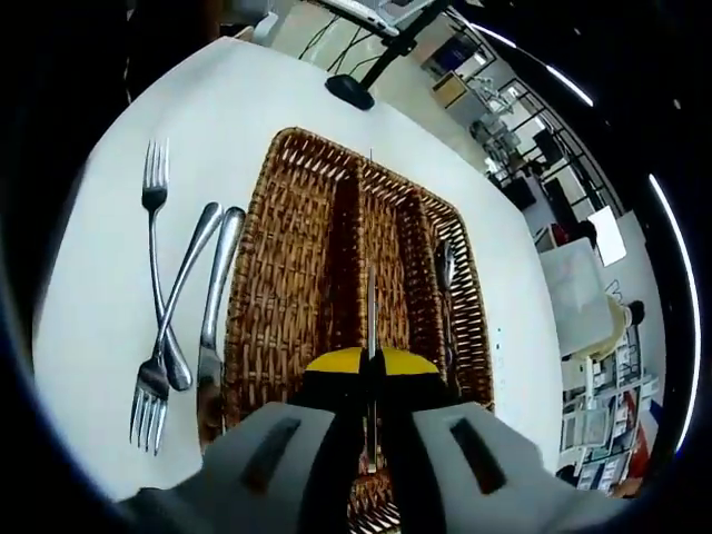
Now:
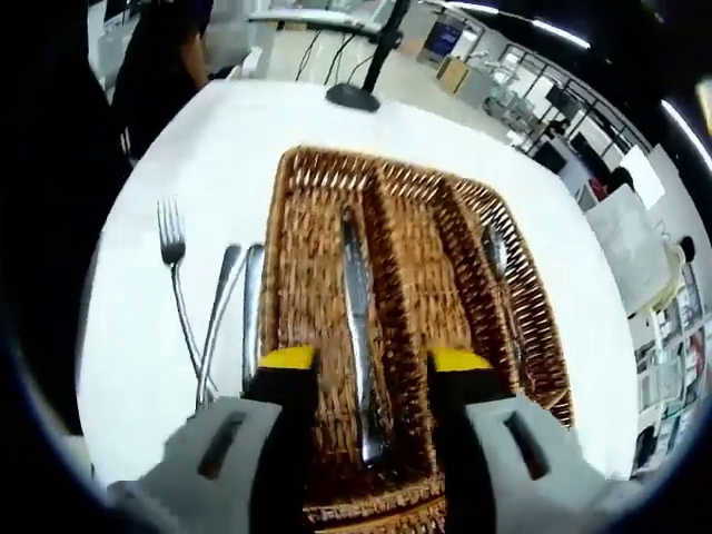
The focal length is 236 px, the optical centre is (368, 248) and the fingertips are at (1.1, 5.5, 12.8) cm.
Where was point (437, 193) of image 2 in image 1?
[405, 201]
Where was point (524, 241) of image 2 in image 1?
[473, 263]
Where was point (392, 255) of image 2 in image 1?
[355, 246]
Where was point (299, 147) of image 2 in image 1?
[295, 129]
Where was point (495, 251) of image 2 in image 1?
[445, 266]
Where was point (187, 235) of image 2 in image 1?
[169, 183]
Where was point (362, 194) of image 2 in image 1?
[337, 185]
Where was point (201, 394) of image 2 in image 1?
[160, 341]
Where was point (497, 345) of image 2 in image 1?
[432, 346]
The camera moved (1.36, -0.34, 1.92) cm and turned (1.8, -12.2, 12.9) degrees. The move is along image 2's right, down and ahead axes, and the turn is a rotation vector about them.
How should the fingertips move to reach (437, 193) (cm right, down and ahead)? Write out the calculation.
Same point in image 1: (405, 201)
Lens distortion: too large to triangulate
Depth: about 24.9 cm
Right of the camera: about 7.7 cm
Down from the camera: about -6.2 cm
From the fingertips = (right, down, depth) - fingertips = (7.7, -6.2, 24.9) - (1.1, 5.5, 12.8) = (6.6, -11.7, 12.1) cm
Between the fingers? no
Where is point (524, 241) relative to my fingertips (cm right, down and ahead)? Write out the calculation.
Same point in image 1: (473, 263)
Lens distortion: too large to triangulate
Depth: about 22.4 cm
Right of the camera: about 17.6 cm
Down from the camera: about -0.7 cm
From the fingertips = (right, down, depth) - fingertips = (17.6, -0.7, 22.4) - (1.1, 5.5, 12.8) = (16.5, -6.2, 9.6) cm
Between the fingers? no
